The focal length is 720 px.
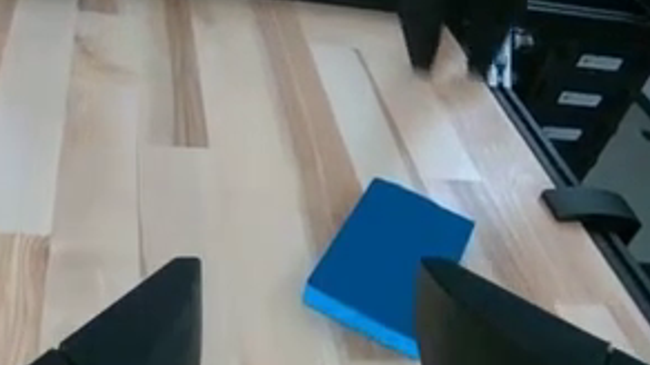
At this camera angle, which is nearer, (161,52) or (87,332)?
(87,332)

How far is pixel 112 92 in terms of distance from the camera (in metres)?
0.45

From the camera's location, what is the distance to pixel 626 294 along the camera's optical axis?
0.42 metres

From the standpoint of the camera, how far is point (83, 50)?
48.1 cm

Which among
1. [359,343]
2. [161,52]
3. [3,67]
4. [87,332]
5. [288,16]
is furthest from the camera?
[288,16]

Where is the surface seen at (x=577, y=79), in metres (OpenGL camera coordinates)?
(0.240, 0.100, -0.722)

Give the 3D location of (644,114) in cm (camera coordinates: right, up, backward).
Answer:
(105.4, 22.8, -252.1)

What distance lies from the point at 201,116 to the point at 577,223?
0.24 meters

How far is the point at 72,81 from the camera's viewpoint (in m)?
0.45

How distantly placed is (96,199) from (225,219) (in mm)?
70

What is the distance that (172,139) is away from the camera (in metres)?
0.43

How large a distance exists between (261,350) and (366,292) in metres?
0.06

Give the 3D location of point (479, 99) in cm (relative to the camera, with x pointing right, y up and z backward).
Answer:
(11.5, 6.3, -56.0)

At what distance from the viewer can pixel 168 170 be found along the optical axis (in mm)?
406

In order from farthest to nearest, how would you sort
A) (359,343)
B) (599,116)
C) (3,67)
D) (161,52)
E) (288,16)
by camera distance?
(599,116)
(288,16)
(161,52)
(3,67)
(359,343)

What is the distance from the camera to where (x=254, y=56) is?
528 millimetres

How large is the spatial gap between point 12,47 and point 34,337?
9.53 inches

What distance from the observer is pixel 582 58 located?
711 mm

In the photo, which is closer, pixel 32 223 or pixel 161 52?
pixel 32 223

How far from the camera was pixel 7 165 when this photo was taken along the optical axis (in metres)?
0.38

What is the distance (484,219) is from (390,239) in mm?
82

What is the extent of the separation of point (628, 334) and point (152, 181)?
267 mm

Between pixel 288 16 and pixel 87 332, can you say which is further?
pixel 288 16
